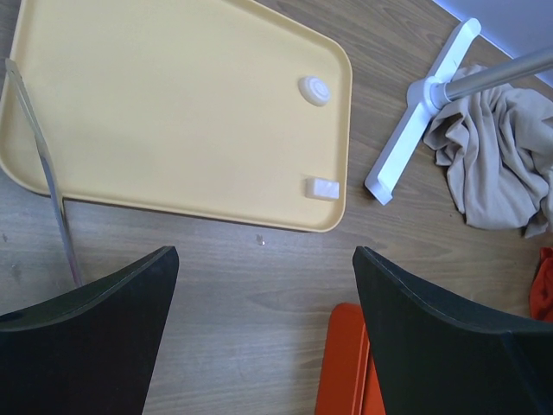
depth at the spot at (101, 196): 26.4 cm
camera-to-spot at (296, 221) distance: 35.4 cm
the spot at (296, 221)–the spot at (101, 196) distance: 18.3 cm
camera depth of the spot at (121, 14): 28.1 cm
